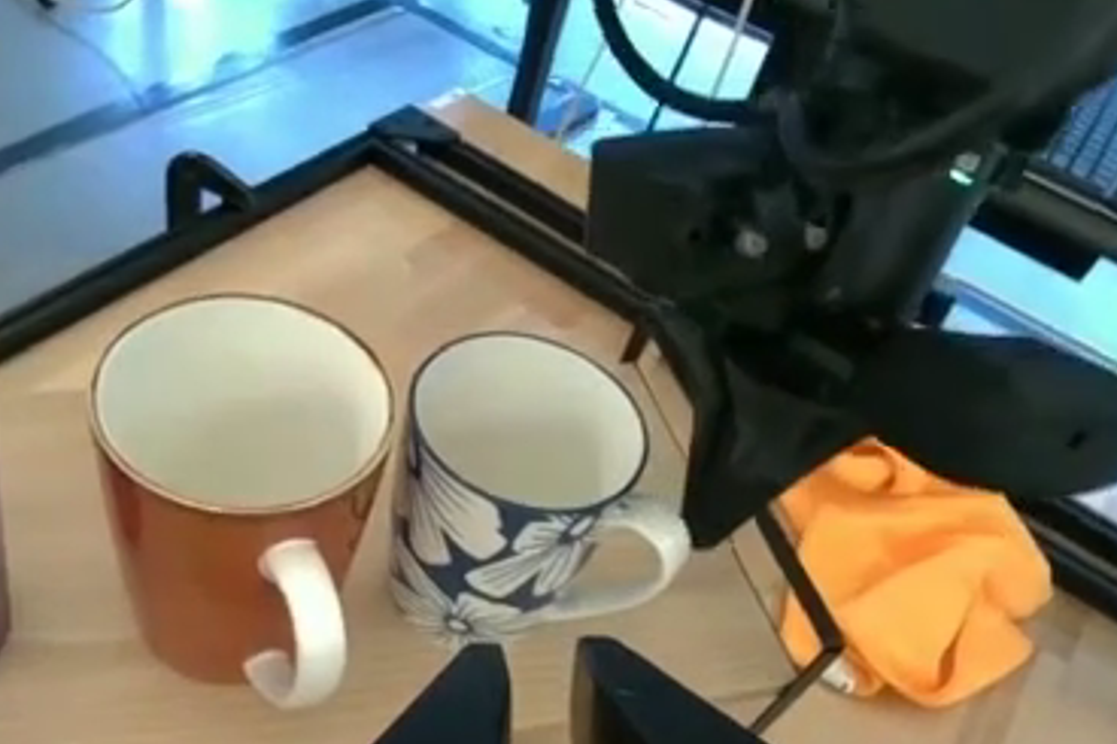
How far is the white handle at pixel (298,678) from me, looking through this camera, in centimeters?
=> About 28 centimeters from the camera.
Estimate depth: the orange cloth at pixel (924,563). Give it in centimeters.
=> About 63 centimeters from the camera.
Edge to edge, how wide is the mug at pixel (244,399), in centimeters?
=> Just about 8 centimeters.
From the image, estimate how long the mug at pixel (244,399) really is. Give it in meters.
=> Around 0.14 meters, longest side.
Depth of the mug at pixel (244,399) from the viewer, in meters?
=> Estimated at 0.32 meters.
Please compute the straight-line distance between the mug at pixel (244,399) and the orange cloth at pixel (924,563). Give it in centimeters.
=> I'd say 50 centimeters.
